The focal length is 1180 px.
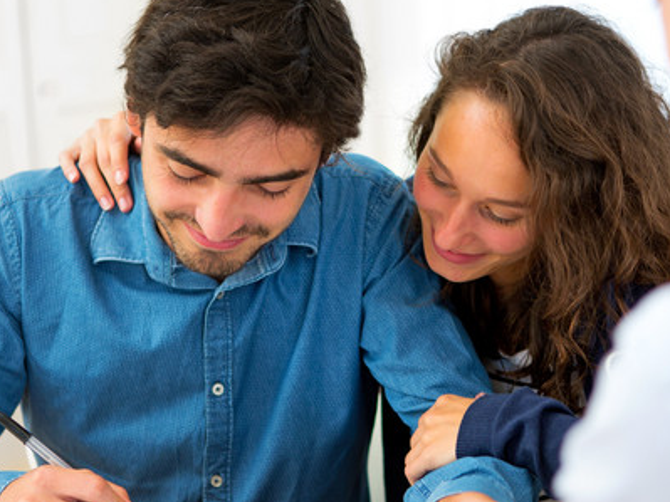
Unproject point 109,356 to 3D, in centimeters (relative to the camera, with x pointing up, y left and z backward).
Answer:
(-14, 29, -154)

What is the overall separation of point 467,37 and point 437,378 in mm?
523

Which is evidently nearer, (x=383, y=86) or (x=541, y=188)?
(x=541, y=188)

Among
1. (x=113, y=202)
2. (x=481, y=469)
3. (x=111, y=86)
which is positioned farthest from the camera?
(x=111, y=86)

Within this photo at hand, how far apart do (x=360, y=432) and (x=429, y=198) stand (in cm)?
35

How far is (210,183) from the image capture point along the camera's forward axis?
1.44 metres

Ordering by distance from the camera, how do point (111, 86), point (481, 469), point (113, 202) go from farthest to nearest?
1. point (111, 86)
2. point (113, 202)
3. point (481, 469)

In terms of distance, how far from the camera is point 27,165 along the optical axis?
3.78 metres

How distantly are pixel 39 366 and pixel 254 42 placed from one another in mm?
508

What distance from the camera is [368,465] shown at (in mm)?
1916

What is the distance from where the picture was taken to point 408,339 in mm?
1549

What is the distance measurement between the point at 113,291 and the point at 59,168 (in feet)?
0.59

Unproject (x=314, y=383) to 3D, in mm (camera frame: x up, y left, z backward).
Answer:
(-179, 27, -1598)

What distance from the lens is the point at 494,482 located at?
130cm

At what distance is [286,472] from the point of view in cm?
159

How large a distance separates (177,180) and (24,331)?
11.2 inches

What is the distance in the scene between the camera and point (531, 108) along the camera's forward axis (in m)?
1.53

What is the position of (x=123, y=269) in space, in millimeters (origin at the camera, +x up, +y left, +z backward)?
(-24, 273, -1560)

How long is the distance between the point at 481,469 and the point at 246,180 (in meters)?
0.43

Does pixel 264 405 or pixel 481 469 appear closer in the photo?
pixel 481 469

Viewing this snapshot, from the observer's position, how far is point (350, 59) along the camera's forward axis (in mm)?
1481

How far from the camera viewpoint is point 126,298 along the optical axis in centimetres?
156

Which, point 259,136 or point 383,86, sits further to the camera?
point 383,86
